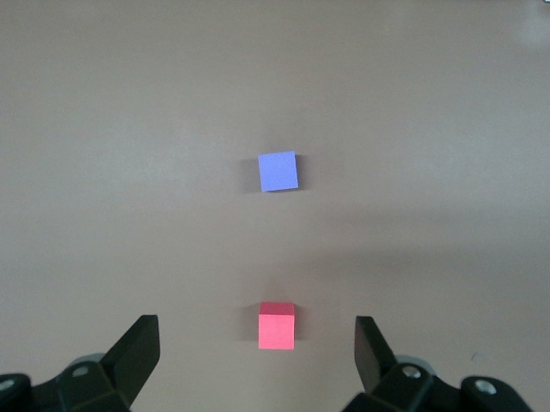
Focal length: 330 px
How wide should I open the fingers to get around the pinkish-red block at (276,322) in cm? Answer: 5.9 centimeters.
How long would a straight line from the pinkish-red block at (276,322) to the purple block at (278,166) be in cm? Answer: 26.4 centimeters.
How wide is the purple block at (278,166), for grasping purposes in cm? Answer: 5.9 centimeters.
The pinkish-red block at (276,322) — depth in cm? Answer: 57.0 centimeters.
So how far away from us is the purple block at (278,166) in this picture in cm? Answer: 54.2 centimeters.
